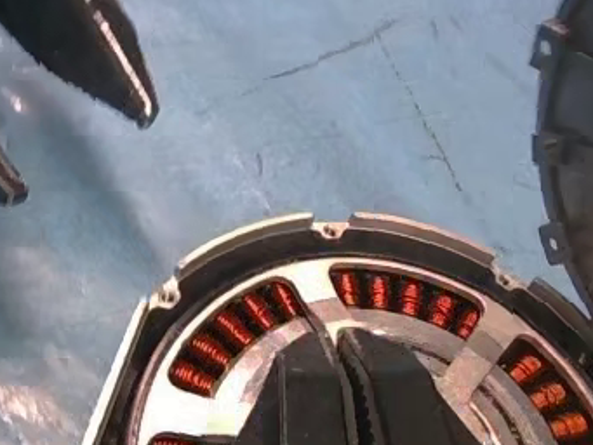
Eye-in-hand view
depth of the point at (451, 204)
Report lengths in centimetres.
roughly 18.7 centimetres
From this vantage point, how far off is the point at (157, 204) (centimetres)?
roughly 16.3 centimetres
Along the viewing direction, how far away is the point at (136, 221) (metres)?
roughly 0.159 metres
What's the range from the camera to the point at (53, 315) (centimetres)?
roughly 13.7 centimetres
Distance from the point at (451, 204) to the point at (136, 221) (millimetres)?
roughly 84 millimetres
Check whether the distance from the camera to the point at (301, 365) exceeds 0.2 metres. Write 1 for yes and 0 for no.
0
